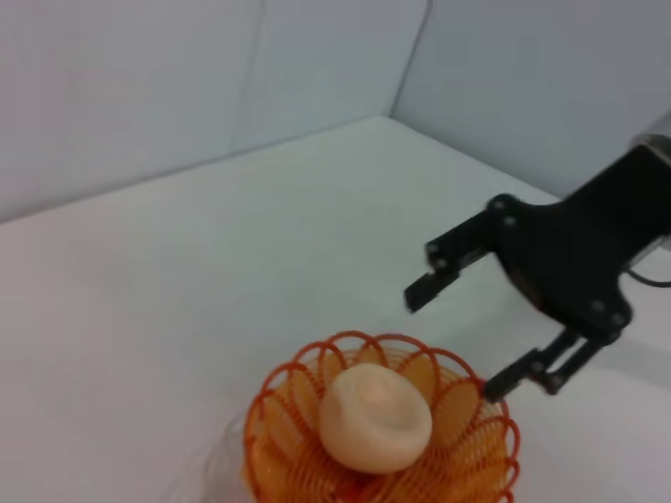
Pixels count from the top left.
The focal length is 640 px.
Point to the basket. column 494, row 452
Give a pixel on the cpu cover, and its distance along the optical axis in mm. cpu cover not visible
